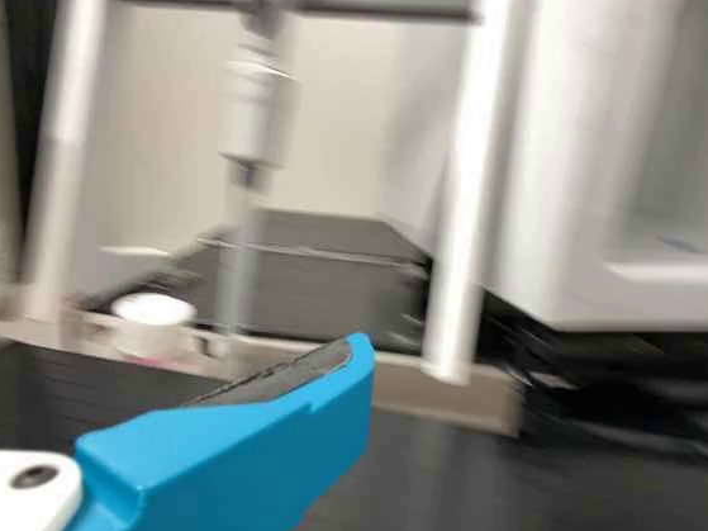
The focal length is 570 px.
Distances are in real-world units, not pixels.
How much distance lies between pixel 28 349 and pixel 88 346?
63mm

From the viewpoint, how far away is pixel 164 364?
1.121ft

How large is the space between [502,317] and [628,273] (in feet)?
0.327

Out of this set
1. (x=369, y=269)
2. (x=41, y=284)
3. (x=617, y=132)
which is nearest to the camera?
(x=617, y=132)

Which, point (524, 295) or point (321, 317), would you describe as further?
point (321, 317)

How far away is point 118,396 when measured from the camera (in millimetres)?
298

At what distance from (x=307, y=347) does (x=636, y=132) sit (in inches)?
9.12

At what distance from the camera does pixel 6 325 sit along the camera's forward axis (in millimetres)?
375

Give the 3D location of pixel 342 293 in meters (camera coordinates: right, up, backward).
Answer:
(-0.010, -0.024, -0.485)

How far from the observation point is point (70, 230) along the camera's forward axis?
38.5 cm

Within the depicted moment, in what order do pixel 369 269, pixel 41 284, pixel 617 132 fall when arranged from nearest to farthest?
pixel 617 132
pixel 41 284
pixel 369 269

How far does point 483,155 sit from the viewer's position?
30.4 centimetres

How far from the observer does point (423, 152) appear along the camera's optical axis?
456mm

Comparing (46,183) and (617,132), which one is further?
(46,183)

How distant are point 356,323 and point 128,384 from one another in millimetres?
166

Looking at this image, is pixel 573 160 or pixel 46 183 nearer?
pixel 573 160

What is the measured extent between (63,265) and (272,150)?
0.165 meters

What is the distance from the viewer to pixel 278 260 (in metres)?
0.577

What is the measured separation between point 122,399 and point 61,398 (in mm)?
30

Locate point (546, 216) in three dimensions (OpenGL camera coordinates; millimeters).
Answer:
(97, 25, -288)

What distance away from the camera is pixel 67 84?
0.377 metres

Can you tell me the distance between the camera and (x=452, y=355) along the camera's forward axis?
0.312 m

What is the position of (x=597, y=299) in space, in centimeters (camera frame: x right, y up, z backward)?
(12.3, -1.7, -28.9)
